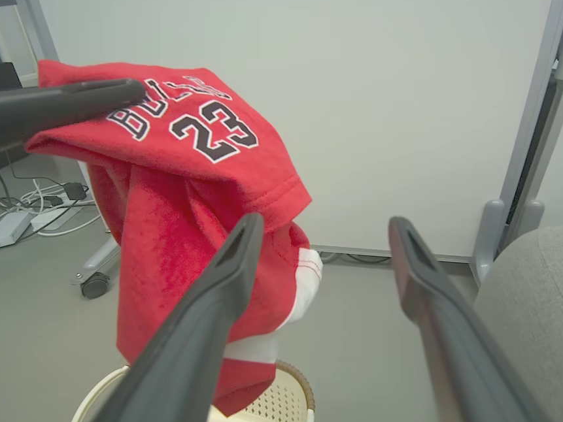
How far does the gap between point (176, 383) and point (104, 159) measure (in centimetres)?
11.0

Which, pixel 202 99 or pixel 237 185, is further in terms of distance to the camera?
pixel 202 99

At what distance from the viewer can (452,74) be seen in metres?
0.53

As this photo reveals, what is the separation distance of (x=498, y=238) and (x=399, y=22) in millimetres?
513

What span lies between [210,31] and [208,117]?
56.0 centimetres

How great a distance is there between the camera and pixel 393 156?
0.64 m

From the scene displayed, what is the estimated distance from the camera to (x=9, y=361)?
0.72 metres

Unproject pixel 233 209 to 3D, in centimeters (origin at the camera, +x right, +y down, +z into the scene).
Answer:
(-2.0, -0.1, 14.0)

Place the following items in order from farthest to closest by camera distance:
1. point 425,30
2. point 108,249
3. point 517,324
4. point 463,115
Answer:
point 108,249, point 463,115, point 425,30, point 517,324

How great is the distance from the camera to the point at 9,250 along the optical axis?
1.09m

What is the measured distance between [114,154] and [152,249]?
41mm

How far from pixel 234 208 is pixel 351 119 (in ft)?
1.78

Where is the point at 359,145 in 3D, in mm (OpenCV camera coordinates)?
(160, -137, 648)

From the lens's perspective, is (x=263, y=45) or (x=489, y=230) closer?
(x=263, y=45)

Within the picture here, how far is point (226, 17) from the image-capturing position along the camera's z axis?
59.3cm

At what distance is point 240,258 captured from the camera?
0.283 ft

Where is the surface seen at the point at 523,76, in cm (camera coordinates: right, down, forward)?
(42.1, -23.8, 49.4)

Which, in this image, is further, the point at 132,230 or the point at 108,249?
the point at 108,249

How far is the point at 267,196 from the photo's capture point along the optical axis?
13.8 cm

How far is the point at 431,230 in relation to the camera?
705 mm

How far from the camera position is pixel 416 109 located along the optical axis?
578 mm

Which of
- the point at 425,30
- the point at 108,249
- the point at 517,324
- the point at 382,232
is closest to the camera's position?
the point at 517,324

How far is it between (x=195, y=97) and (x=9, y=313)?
0.98 metres
